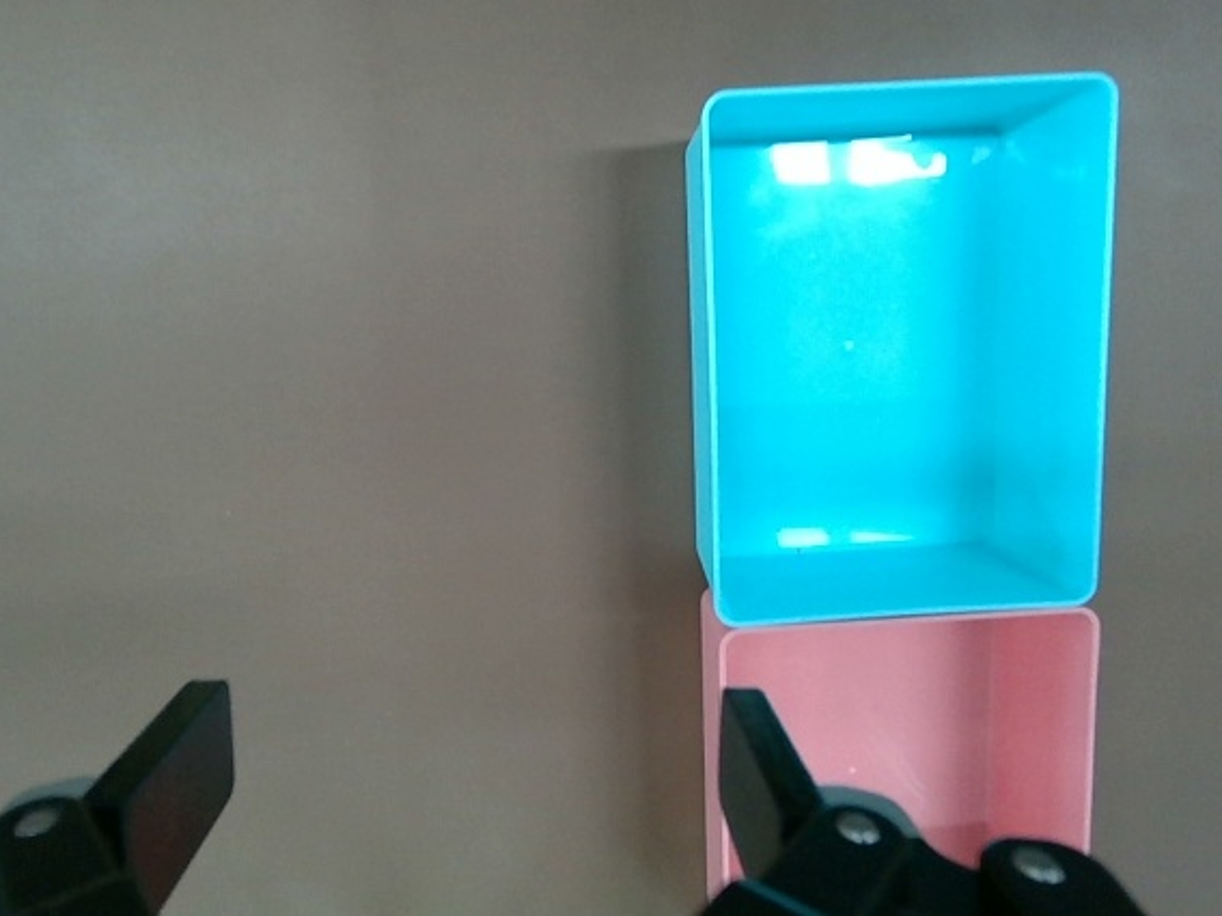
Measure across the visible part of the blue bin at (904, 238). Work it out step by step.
True size ~ 32.2 cm
Edge pixels: (899, 83), (914, 613)
Apparent size = sqrt((914 - 899)**2 + (613 - 83)**2) = 530 px
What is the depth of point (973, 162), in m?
0.577
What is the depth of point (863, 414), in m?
0.599
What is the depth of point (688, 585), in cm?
61.3
